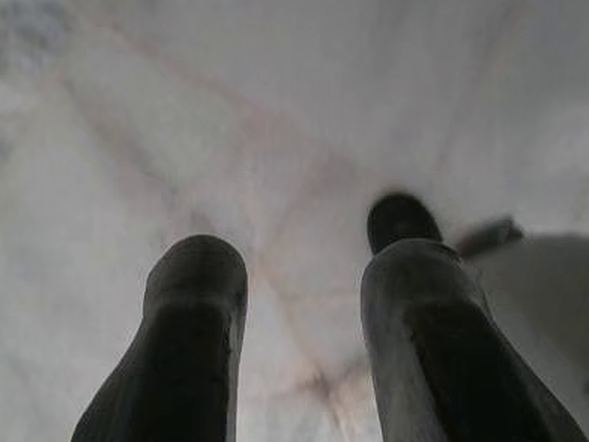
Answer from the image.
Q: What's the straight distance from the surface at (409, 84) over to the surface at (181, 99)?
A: Straight line: 222 mm.
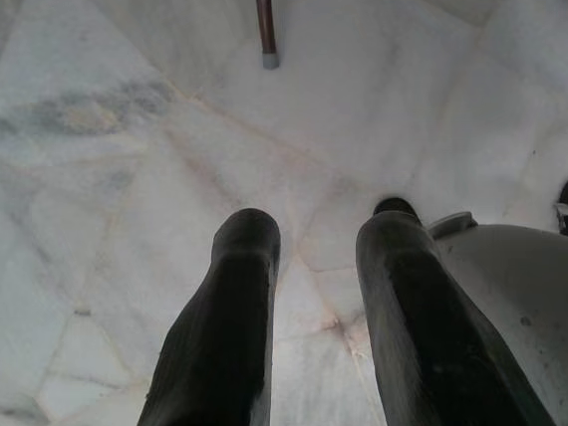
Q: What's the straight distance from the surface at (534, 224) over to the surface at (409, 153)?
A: Straight line: 204 mm.
